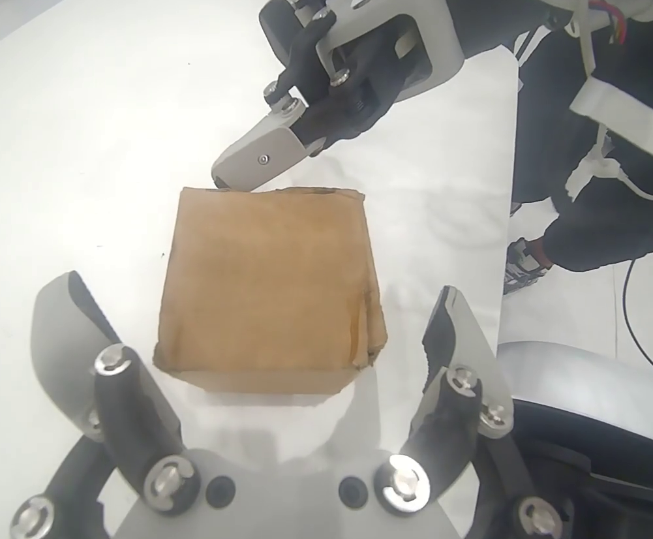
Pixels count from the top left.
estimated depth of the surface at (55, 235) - 20.6 cm
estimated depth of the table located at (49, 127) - 25.5 cm
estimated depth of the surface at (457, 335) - 10.4 cm
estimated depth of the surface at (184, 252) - 12.2 cm
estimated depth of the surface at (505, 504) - 6.9 cm
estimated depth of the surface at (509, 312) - 103.8 cm
